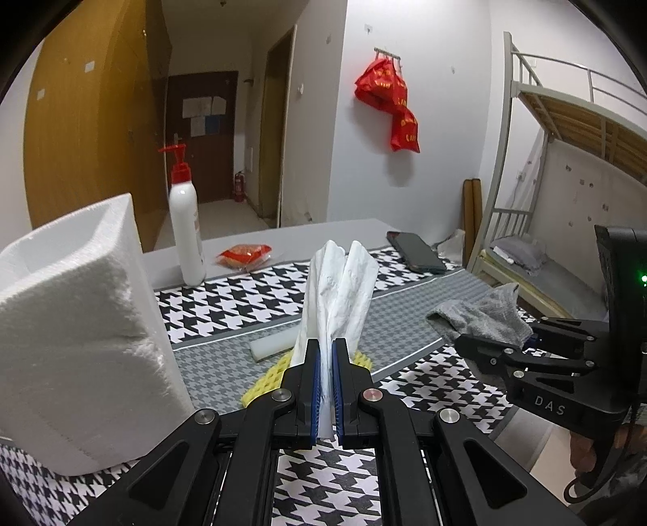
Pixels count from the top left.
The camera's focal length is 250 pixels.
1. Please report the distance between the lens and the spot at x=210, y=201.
3.38 m
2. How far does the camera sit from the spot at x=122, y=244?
0.09 m
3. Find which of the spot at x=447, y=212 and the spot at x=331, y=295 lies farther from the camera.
the spot at x=447, y=212
